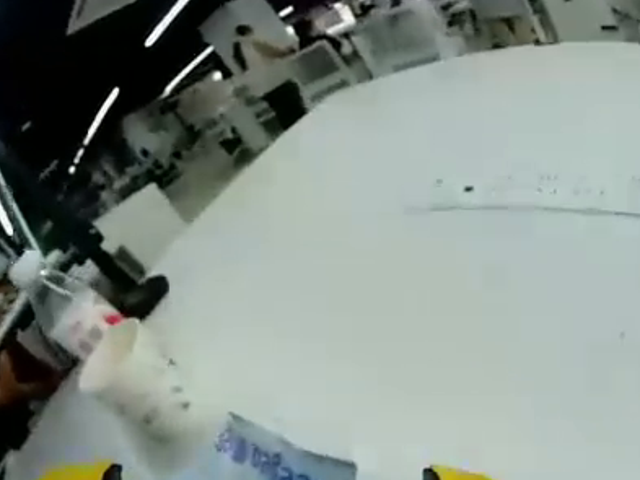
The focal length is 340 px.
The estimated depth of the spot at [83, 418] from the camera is 29.8 centimetres.
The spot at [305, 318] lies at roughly 25.9 centimetres from the camera.
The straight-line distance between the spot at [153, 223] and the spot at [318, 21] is 257.3 centimetres.
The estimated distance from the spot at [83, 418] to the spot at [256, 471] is 30.5 centimetres.
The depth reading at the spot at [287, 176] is 55.0 centimetres.
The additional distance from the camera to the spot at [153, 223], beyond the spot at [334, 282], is 155.7 centimetres.
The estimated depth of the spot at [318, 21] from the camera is 295.3 centimetres.
